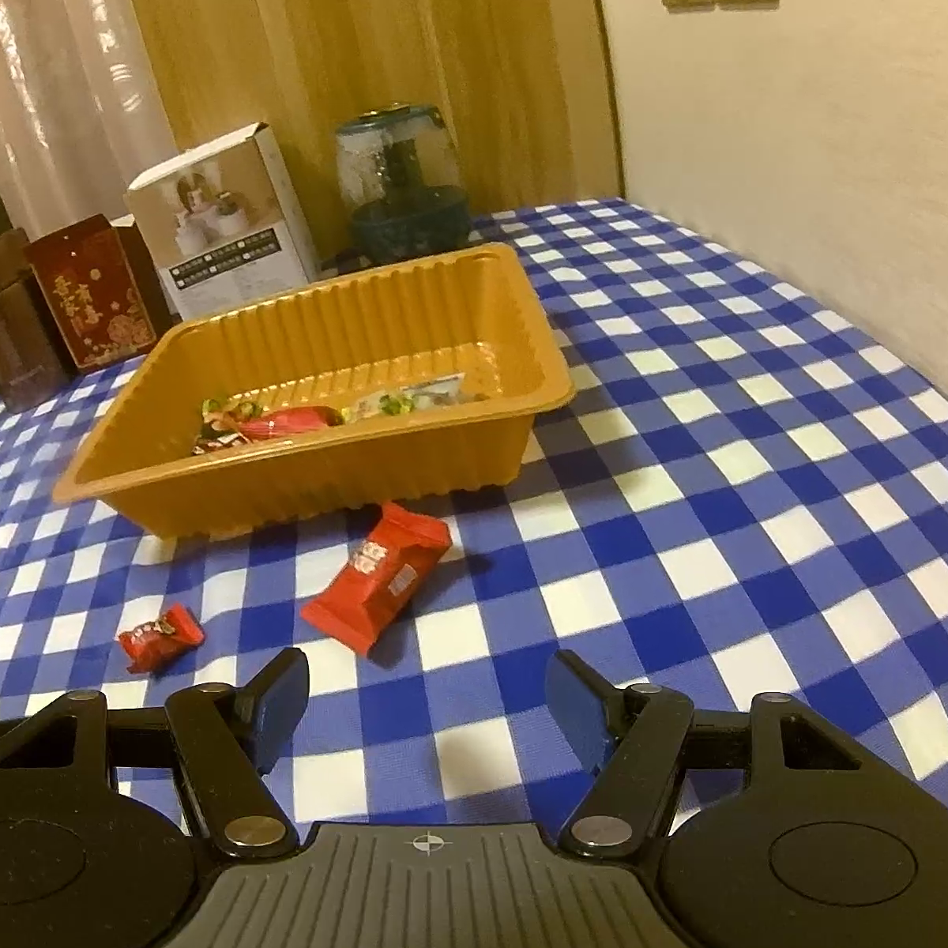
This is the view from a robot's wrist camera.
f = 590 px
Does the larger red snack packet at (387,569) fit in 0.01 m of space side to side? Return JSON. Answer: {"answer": false}
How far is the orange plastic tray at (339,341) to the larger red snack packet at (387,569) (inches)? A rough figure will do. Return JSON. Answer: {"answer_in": 10}
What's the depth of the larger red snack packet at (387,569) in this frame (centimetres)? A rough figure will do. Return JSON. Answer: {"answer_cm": 24}
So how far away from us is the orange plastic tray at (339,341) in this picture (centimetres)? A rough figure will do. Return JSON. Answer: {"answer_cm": 42}
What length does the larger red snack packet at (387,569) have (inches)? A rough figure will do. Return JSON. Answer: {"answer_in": 3}
